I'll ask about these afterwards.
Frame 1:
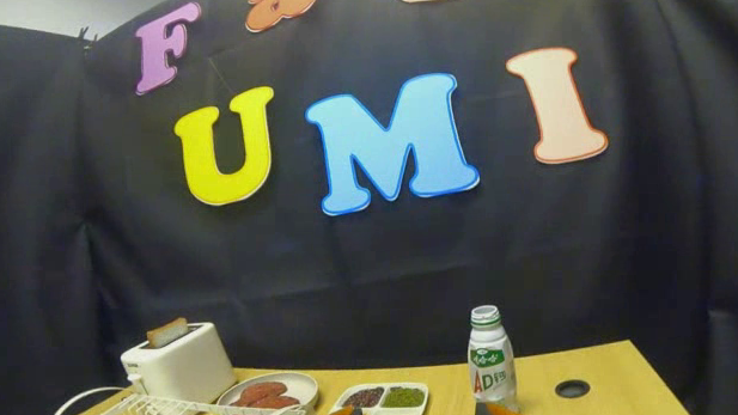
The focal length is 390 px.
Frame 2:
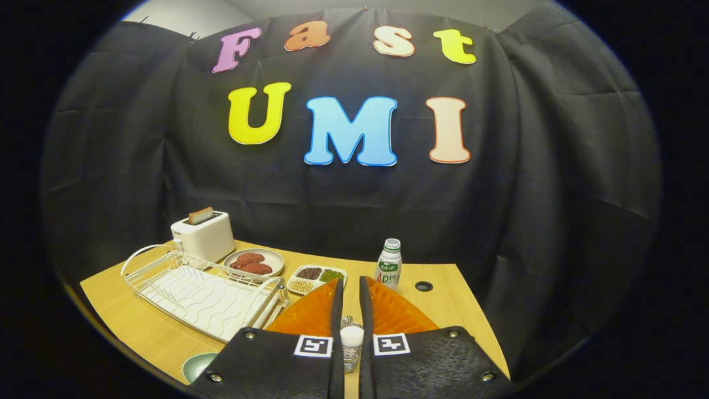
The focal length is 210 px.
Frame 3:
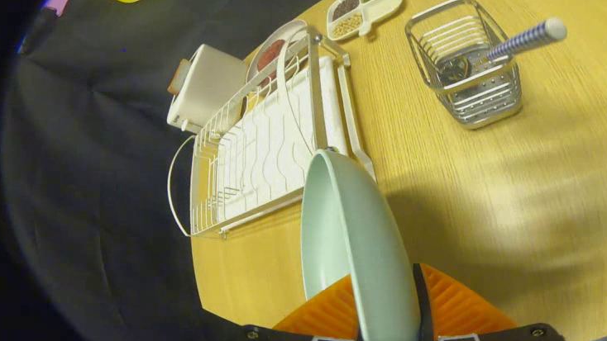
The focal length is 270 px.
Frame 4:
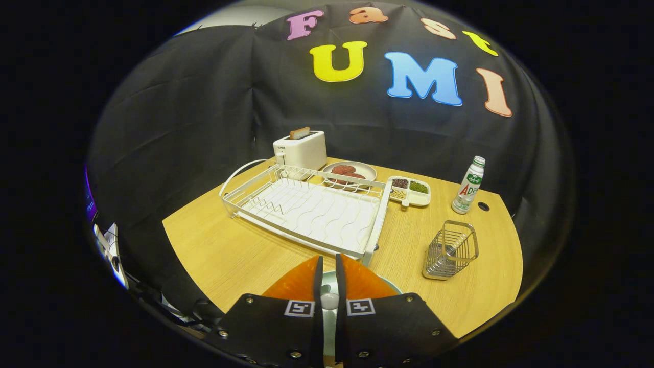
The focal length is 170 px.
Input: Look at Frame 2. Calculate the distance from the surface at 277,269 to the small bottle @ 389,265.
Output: The real-world distance between the surface at 277,269 and the small bottle @ 389,265 is approximately 14.1 in.
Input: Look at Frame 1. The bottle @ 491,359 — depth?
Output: The bottle @ 491,359 lies at roughly 17.0 in from the camera.
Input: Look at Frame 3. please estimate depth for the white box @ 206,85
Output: The picture puts the white box @ 206,85 at a depth of 21.9 in.
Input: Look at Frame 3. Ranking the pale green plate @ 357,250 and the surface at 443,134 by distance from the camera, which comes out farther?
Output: When the pale green plate @ 357,250 and the surface at 443,134 are compared by camera distance, the farther is the surface at 443,134.
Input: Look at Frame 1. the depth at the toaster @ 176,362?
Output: The range from the camera to the toaster @ 176,362 is 23.6 in.
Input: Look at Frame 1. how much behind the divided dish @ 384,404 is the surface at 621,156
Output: Taking the divided dish @ 384,404 as the reference, the surface at 621,156 is farther away by 5.6 in.
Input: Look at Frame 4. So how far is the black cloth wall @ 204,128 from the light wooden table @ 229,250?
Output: Measured point to point, the black cloth wall @ 204,128 and the light wooden table @ 229,250 are 30.6 in apart.
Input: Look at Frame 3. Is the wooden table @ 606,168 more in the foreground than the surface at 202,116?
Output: yes
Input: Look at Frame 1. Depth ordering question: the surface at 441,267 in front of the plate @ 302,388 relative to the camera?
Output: no
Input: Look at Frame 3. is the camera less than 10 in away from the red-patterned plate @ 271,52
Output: no
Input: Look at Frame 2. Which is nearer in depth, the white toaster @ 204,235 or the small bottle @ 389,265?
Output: The white toaster @ 204,235 and the small bottle @ 389,265 differ in depth, and the closer of them is the small bottle.
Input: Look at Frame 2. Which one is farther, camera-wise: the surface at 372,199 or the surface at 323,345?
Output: Ranking the surface at 372,199 and the surface at 323,345 by depth, the farther comes out as the surface at 372,199.
